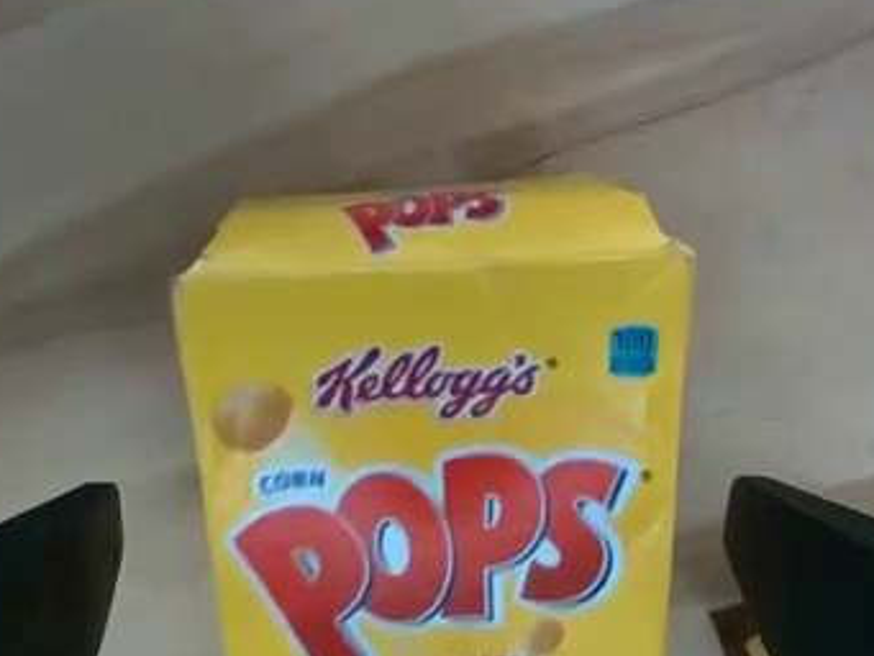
gripper advance to level with the box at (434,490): 1.7 cm
